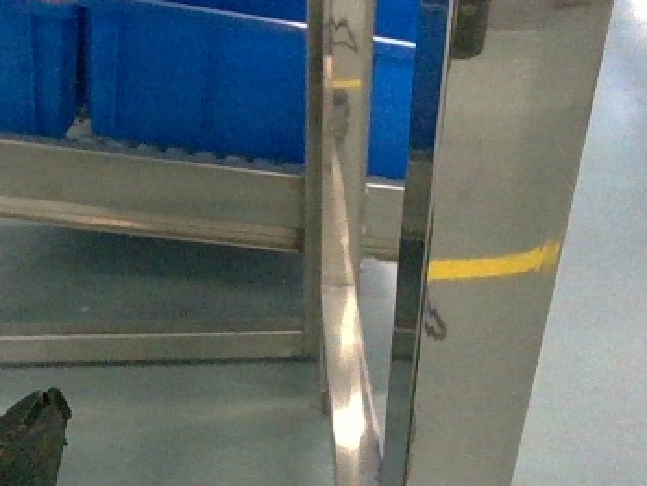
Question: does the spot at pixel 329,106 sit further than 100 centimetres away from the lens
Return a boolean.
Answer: False

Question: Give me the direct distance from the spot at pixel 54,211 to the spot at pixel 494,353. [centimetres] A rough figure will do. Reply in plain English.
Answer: The direct distance between the spot at pixel 54,211 and the spot at pixel 494,353 works out to 75 centimetres.

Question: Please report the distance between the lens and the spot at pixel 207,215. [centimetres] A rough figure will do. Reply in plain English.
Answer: The range from the camera to the spot at pixel 207,215 is 89 centimetres.

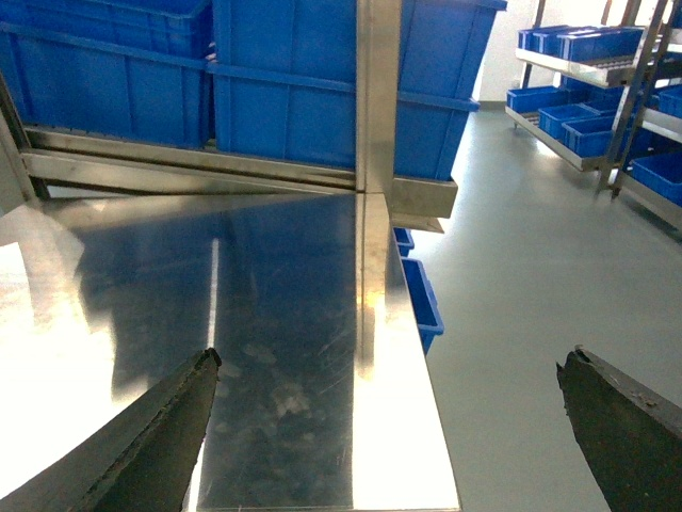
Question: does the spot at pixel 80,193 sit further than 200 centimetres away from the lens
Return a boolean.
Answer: False

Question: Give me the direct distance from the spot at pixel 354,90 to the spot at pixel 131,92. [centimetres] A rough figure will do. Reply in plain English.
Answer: The direct distance between the spot at pixel 354,90 and the spot at pixel 131,92 works out to 42 centimetres.

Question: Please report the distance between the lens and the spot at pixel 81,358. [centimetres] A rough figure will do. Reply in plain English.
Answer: The range from the camera to the spot at pixel 81,358 is 39 centimetres.

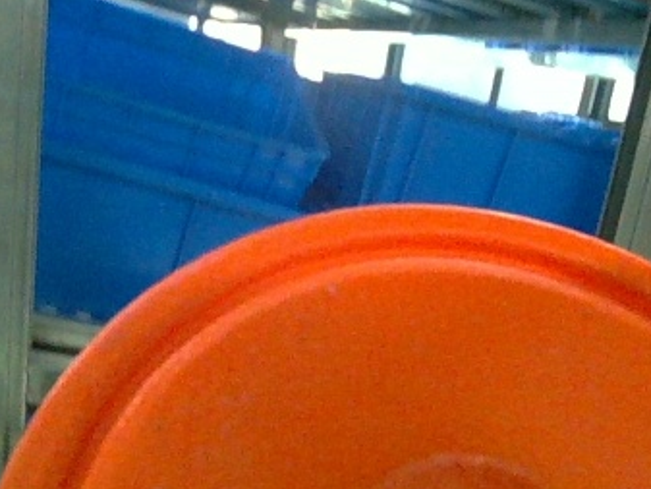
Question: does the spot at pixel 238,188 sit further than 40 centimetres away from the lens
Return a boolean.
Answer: True

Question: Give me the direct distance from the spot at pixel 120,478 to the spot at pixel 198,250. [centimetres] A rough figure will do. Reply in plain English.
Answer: The direct distance between the spot at pixel 120,478 and the spot at pixel 198,250 works out to 77 centimetres.

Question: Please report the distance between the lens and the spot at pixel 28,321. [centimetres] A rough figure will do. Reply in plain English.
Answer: The range from the camera to the spot at pixel 28,321 is 66 centimetres.

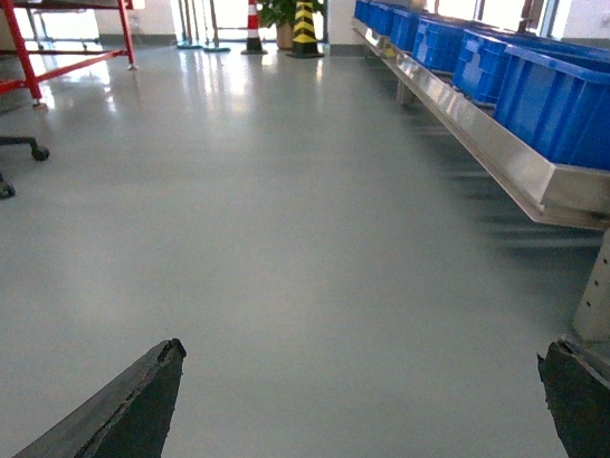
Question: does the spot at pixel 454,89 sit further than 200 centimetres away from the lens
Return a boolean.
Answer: False

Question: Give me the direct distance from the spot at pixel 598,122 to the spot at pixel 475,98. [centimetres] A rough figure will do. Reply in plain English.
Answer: The direct distance between the spot at pixel 598,122 and the spot at pixel 475,98 works out to 51 centimetres.

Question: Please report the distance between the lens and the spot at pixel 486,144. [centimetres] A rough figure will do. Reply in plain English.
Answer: The range from the camera to the spot at pixel 486,144 is 102 centimetres.

